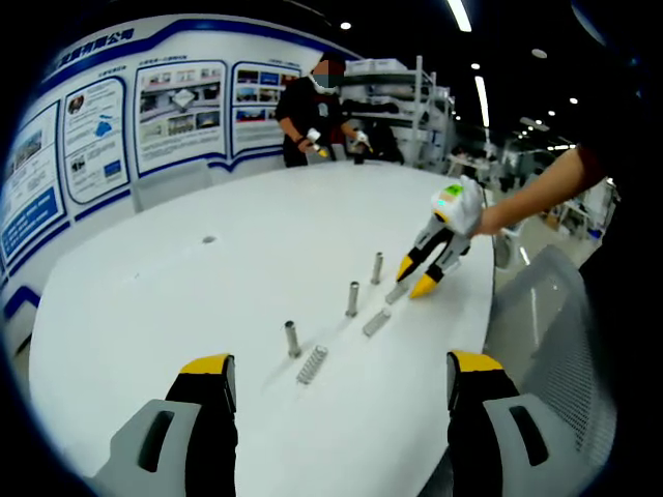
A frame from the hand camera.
Let me check the distance from the spot at pixel (218,199) to the spot at pixel (427,357). Answer in centimeters. Leave out the unit.
=> 86.1
Let me check the distance from the spot at pixel (250,101) to the spot at pixel (175,178). Answer in centimeters. Leave out the unit.
=> 168.1
Let me check the distance from the spot at pixel (336,326) to the spot at pixel (287,288). Answer in centimeters. Leave out the unit.
=> 11.3
camera-to-spot at pixel (218,199) minus camera-to-spot at pixel (275,245), in centimeters? Leave out the unit.
=> 29.0
Is the spot at pixel (336,326) more remote from the camera than the spot at pixel (287,288)?
=> no
Compute the depth of the spot at pixel (175,178) in camera coordinates. Answer in centimeters. Leave out the unit.
=> 79.8
